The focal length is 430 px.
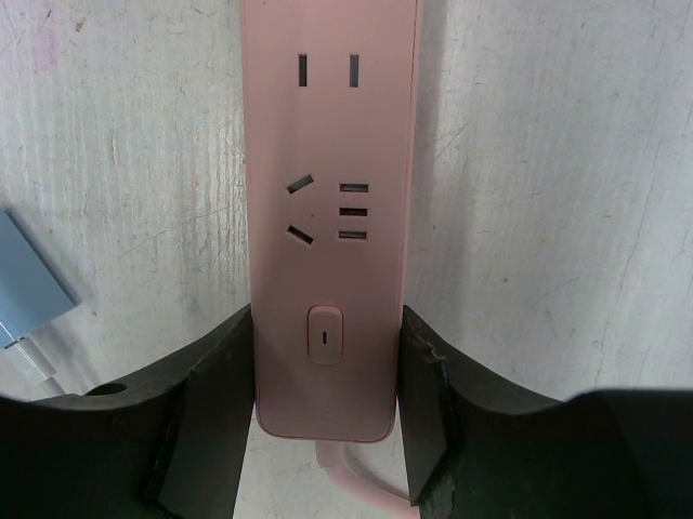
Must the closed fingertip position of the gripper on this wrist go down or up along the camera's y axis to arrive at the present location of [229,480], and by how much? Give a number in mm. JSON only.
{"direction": "down", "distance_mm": 36}

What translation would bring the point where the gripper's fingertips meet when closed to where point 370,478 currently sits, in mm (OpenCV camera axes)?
(16, 69, 19)

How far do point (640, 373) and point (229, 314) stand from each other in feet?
0.490

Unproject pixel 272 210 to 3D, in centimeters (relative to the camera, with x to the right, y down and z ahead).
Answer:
(-2.0, -1.5, 11.4)

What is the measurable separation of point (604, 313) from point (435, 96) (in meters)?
0.093

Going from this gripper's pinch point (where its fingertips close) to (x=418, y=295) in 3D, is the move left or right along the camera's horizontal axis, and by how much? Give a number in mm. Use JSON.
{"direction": "right", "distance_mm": 31}

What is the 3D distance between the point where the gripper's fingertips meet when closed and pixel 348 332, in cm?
2.8

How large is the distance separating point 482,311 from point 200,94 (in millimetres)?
118

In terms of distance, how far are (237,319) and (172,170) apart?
57mm

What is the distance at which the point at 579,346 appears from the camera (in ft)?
0.489

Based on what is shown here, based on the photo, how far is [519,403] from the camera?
0.067 m

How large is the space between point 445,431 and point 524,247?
89 mm

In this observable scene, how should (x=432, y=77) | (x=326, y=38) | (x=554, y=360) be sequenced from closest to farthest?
1. (x=326, y=38)
2. (x=432, y=77)
3. (x=554, y=360)

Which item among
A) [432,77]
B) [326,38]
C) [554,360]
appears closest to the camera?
[326,38]

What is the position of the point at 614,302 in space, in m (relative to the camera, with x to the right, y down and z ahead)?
(0.092, 0.012, 0.144)

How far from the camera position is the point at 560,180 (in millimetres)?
134

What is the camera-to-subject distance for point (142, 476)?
0.203 ft

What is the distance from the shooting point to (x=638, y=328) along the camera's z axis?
0.478 feet

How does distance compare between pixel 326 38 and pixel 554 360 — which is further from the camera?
pixel 554 360

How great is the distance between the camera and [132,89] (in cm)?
13.4

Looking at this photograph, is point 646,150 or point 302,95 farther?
point 646,150

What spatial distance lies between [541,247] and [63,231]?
165 millimetres

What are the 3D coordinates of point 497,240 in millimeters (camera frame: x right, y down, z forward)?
(50, -8, 140)

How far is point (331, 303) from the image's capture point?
0.120 m

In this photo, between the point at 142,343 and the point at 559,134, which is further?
the point at 142,343

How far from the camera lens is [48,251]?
0.151 metres

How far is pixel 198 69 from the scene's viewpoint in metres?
0.131
